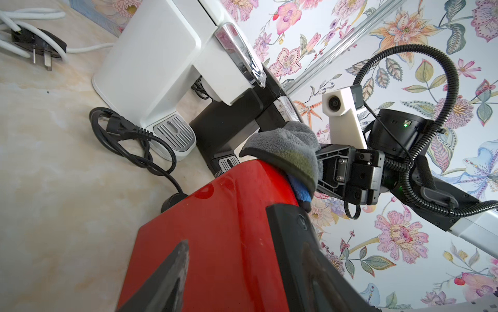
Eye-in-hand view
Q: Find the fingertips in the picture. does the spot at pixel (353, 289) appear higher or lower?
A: Lower.
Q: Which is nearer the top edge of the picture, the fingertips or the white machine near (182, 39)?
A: The white machine near (182, 39).
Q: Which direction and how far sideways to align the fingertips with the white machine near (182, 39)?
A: Left: 9.0 centimeters.
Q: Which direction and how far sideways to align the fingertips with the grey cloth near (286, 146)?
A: Right: 4.0 centimeters.
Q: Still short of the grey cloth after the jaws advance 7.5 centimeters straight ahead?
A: Yep.
